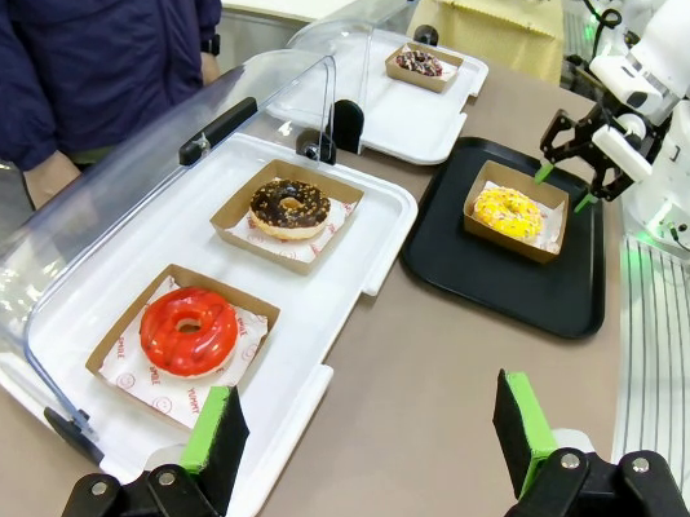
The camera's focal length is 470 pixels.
Q1. Tell me the distance from the viewpoint to the tray at pixel (x=489, y=281). Give it in centimeters.
A1. I'd estimate 53.7 centimetres.

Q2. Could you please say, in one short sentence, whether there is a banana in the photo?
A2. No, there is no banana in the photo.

Q3. What's the depth to point (x=124, y=21)? Give it in centimeters.
A3. About 51.7 centimetres from the camera.

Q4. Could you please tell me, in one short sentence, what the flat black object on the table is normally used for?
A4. It is a tray, normally used for carrying or serving food.

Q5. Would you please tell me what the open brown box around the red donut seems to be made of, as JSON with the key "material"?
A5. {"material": "cardboard"}

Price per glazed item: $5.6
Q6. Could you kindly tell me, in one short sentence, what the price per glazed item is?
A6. The price per glazed item is $5.6.

Q7. What distance separates the donut at pixel (x=507, y=211) from the camera? Give it in centimeters.
A7. Around 59.3 centimetres.

Q8. Say how far the donut at pixel (x=507, y=211) is from point (x=525, y=456). Give it in centimeters.
A8. About 52.9 centimetres apart.

